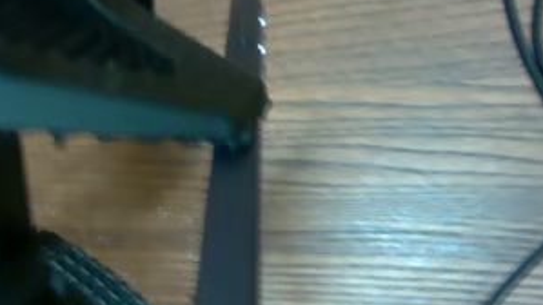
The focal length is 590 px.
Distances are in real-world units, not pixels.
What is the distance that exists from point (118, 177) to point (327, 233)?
10.8 centimetres

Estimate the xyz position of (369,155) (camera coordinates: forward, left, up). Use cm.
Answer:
(28.1, -4.6, -0.2)

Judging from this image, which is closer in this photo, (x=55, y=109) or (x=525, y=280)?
(x=55, y=109)

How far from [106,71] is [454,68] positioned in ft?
0.768

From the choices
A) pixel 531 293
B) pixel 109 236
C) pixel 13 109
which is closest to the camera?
pixel 13 109

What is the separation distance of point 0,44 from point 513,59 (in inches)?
10.15

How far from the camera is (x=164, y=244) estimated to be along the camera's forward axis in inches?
11.01

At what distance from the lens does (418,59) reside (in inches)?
11.61

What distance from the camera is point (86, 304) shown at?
15.6cm

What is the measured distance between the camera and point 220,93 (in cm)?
9.4

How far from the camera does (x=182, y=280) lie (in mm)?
272

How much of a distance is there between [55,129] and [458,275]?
0.701 ft

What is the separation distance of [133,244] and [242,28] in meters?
0.171

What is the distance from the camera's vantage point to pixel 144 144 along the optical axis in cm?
29.9

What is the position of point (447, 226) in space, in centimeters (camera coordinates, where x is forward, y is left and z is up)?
(26.6, -7.9, -3.3)

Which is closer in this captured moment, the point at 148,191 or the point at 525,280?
the point at 525,280

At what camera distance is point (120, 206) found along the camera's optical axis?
289 millimetres

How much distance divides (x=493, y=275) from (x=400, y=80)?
0.101m

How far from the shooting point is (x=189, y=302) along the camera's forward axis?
0.269 metres

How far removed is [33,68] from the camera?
0.274 ft

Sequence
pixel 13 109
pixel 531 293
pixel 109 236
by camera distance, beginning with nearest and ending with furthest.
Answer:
pixel 13 109 < pixel 531 293 < pixel 109 236

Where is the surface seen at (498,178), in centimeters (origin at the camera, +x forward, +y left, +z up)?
(27.0, -10.3, -1.2)

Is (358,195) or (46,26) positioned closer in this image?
(46,26)
